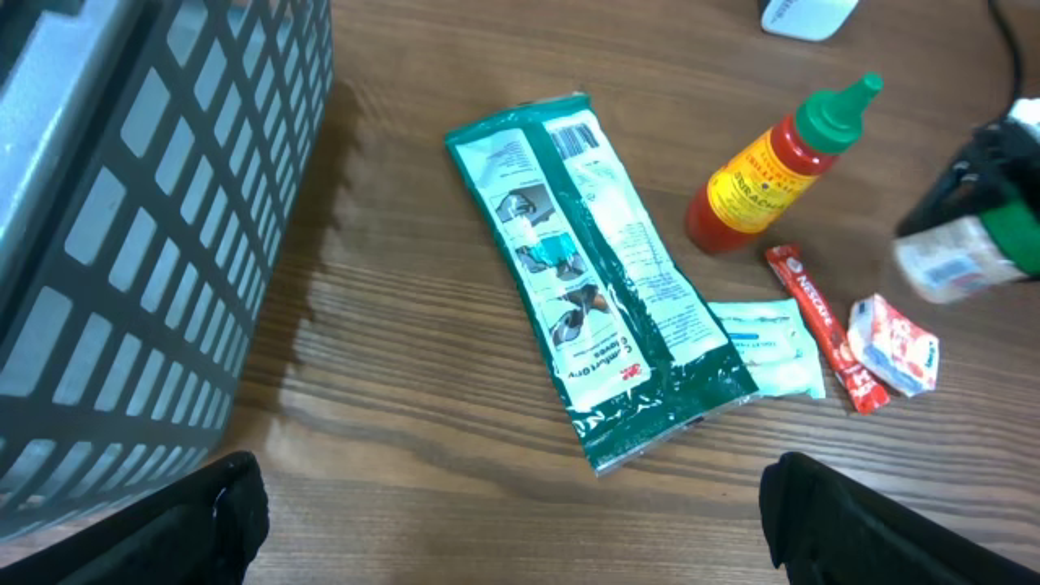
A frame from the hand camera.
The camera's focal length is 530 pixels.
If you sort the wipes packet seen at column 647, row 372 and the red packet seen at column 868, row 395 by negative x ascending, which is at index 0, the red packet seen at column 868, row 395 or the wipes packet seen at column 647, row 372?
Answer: The red packet.
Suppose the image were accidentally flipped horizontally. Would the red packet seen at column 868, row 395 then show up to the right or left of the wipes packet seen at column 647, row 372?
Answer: Left.
